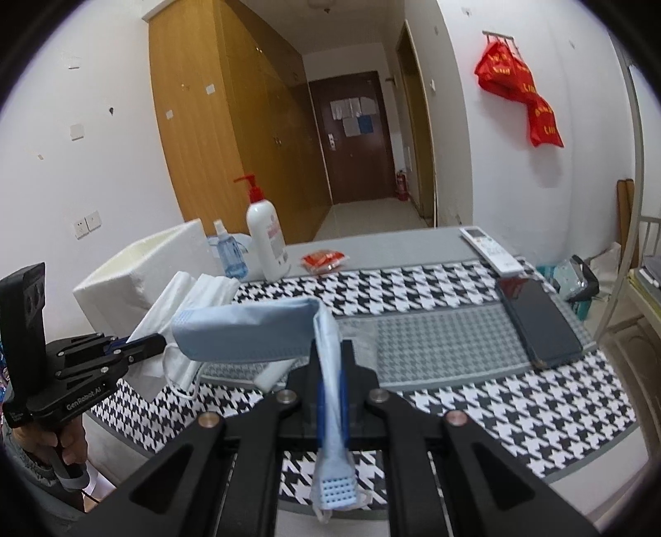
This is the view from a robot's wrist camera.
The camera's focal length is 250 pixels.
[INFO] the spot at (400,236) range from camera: 1.7 ft
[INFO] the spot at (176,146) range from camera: 4.2 ft
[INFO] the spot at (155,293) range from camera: 0.8 ft
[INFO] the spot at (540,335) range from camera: 0.7 ft
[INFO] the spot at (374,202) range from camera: 12.0 ft
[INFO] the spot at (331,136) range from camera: 10.9 ft
